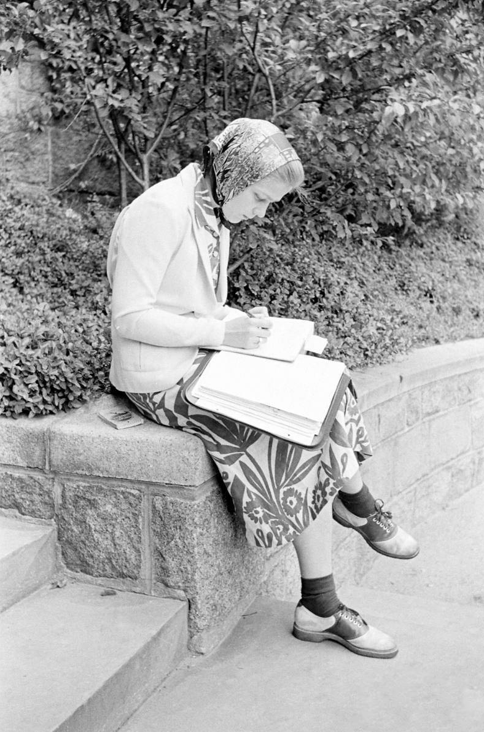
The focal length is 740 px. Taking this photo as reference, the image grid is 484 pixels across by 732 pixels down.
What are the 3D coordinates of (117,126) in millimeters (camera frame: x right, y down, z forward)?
(-719, -1376, 4262)

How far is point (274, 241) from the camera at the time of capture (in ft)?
14.4

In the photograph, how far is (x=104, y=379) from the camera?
9.00 feet

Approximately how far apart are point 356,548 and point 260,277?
63.9 inches

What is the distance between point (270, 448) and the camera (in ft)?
7.56

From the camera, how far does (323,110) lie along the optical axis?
4.18m

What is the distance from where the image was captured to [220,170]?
234 centimetres

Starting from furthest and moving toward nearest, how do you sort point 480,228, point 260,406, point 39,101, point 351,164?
point 480,228, point 39,101, point 351,164, point 260,406

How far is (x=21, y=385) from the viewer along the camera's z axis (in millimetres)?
2511

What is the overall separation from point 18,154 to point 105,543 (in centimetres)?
385

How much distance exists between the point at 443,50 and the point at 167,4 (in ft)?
4.83

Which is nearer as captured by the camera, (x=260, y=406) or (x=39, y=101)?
(x=260, y=406)

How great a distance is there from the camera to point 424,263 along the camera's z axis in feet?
19.7

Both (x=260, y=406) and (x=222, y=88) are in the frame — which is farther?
(x=222, y=88)

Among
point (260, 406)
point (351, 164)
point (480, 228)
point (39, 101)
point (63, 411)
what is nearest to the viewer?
point (260, 406)

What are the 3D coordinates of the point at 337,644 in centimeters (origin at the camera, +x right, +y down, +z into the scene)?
(31, 92, 245)

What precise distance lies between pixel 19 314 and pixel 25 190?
2212 millimetres

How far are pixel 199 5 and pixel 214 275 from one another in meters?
1.98

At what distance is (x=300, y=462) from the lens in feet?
7.61

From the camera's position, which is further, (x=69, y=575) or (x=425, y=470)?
(x=425, y=470)

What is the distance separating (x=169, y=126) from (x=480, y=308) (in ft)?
10.0

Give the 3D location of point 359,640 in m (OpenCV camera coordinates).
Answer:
(0.38, 0.88, 2.39)

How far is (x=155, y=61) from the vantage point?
4.19 m
